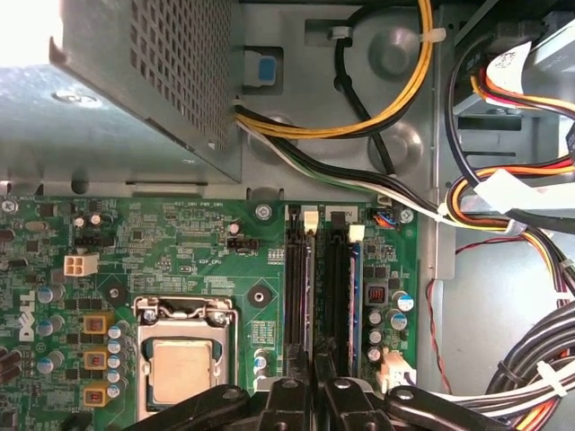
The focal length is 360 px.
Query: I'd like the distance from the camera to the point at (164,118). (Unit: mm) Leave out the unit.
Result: 77
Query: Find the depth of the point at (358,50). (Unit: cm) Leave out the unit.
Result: 19.1
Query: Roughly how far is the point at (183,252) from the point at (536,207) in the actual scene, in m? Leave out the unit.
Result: 0.151
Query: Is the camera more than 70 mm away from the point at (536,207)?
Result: Yes.
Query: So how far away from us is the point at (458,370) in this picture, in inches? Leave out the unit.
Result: 7.7
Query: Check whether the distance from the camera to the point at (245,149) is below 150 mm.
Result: No.
